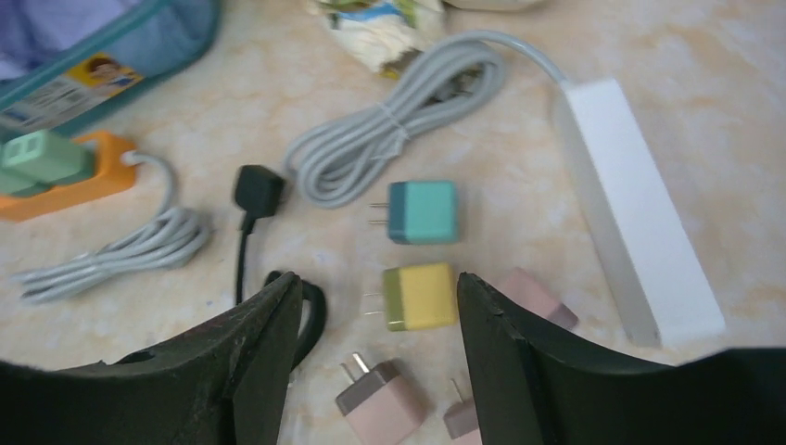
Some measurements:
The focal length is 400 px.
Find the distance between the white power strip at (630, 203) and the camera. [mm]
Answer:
It's 216 mm away.
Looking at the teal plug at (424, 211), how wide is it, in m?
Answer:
The teal plug at (424, 211): about 0.047 m.
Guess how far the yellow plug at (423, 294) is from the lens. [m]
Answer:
About 0.255 m.
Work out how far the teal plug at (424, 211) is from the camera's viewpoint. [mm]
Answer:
Looks like 270 mm.
